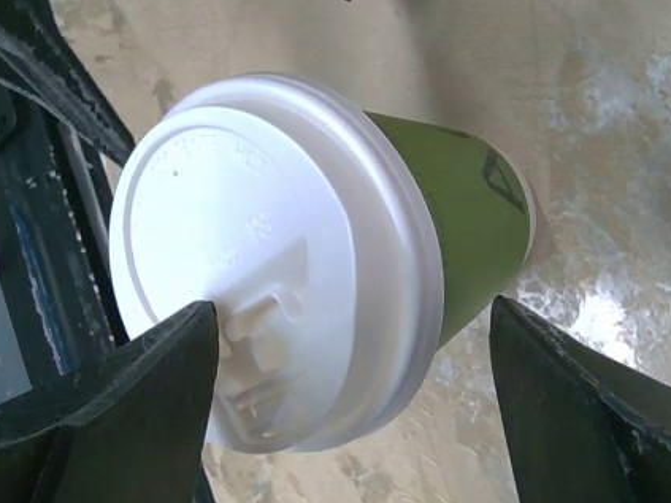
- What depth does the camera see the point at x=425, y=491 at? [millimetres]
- Close to 265 millimetres.
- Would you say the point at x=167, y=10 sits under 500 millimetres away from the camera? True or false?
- True
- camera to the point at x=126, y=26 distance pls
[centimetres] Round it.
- Around 34 centimetres.
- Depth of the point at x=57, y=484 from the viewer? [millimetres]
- It's about 71 millimetres away.
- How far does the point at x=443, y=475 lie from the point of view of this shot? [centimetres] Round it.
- 26 centimetres.
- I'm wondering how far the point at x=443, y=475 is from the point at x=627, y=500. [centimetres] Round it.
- roughly 20 centimetres
